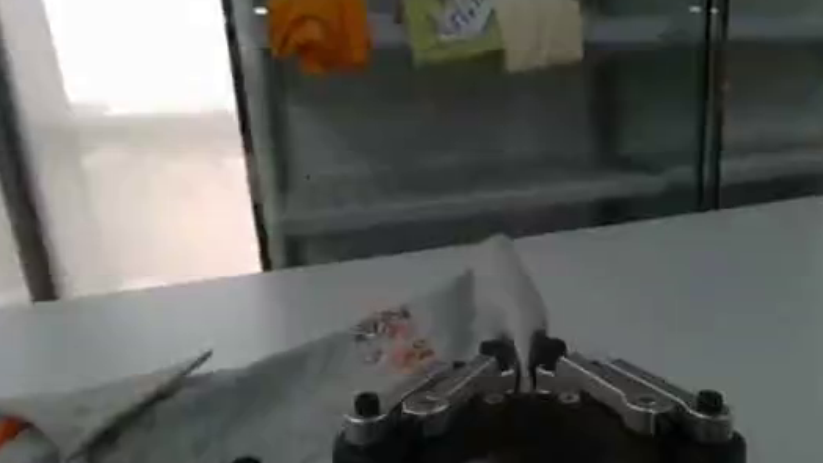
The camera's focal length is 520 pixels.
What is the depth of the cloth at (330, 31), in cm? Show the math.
True span ≈ 18.0 cm
Edges: (270, 31), (369, 31)
Span in pixels = 369 − 270 = 99 px
Distance from the camera = focal length × true span ÷ span in pixels = 520 × 18.0 ÷ 99 = 94.5 cm
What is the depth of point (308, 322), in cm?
40.7
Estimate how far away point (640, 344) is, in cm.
34.6
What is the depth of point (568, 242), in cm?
58.1
